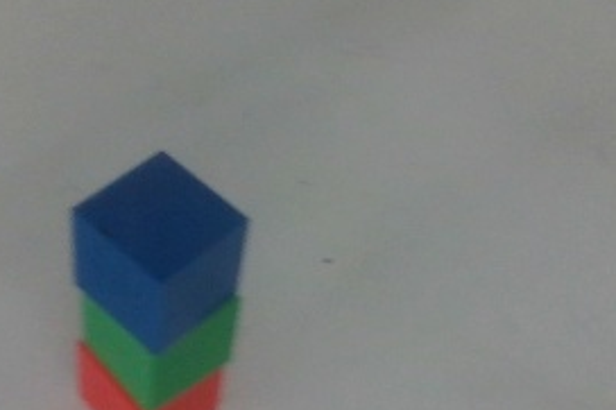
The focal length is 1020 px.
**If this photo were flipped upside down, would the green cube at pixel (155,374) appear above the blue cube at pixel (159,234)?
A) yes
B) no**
A

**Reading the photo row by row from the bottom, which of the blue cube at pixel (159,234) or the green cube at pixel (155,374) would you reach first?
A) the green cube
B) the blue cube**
A

